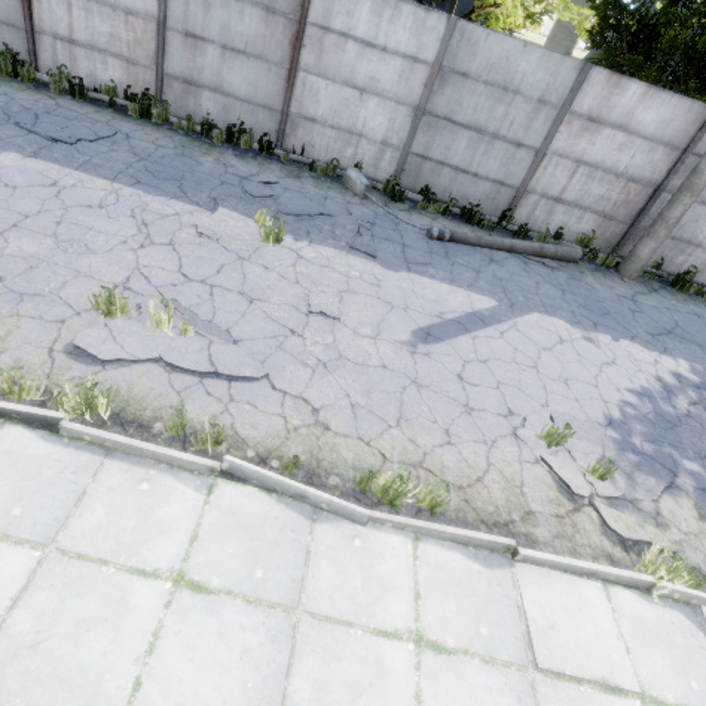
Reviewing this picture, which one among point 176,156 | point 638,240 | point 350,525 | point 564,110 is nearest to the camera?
point 350,525

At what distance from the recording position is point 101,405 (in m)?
4.62

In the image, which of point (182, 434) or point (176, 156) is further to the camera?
point (176, 156)

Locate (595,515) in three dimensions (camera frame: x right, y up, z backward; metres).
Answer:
(2.76, -1.85, -5.64)

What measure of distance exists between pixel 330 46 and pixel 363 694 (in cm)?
1136

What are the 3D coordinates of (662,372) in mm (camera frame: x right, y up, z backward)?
(5478, -327, -8734)

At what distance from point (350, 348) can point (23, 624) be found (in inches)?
176

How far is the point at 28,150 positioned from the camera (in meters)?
8.09

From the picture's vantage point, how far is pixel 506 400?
22.2ft

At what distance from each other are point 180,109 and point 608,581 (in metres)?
12.4

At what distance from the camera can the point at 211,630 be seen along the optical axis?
3561 mm

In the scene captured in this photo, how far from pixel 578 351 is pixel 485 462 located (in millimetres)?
3816

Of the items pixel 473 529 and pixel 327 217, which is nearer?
pixel 473 529

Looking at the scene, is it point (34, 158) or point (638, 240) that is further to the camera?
point (638, 240)

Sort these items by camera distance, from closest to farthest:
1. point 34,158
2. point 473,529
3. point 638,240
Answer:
1. point 473,529
2. point 34,158
3. point 638,240

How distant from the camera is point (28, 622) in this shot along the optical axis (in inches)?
128

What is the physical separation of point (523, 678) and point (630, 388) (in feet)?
17.9

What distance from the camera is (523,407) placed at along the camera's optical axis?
675cm

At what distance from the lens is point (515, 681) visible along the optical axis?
398cm

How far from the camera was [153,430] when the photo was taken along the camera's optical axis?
4.67 meters

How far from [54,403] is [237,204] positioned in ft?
17.7

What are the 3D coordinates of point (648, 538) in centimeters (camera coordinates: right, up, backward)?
(329, -206, -552)

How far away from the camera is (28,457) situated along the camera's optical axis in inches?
161
